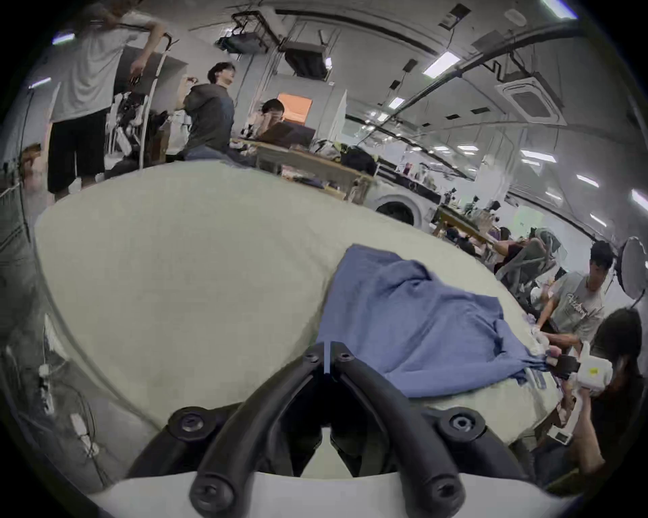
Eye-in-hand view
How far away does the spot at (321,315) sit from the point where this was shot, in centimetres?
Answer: It's about 25.9 centimetres away.
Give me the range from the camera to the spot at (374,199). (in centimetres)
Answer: It's 136.1 centimetres away.
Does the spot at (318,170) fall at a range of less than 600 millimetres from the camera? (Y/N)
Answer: N
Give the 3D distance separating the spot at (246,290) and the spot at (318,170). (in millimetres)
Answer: Best guess: 1244 millimetres.
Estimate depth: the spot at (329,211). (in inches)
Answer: It's about 28.1 inches away.
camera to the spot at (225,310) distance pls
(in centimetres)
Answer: Looks like 20.8 centimetres.
